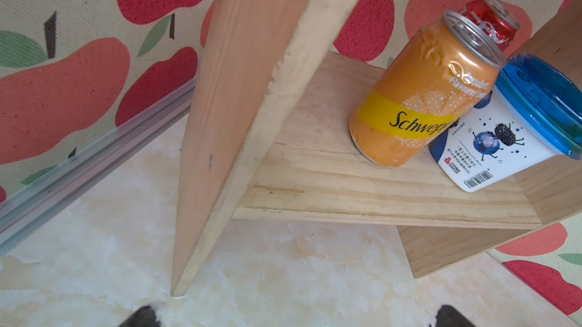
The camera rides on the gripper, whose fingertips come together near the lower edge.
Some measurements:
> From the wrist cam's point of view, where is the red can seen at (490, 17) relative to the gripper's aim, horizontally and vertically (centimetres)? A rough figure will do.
20 cm right, 7 cm up.
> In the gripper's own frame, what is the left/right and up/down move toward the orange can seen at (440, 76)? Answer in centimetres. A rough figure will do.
10 cm right, 4 cm up.
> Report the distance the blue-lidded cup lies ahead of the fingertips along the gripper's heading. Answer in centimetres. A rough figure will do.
~16 cm.
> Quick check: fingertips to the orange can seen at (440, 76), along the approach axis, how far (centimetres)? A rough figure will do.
~14 cm.
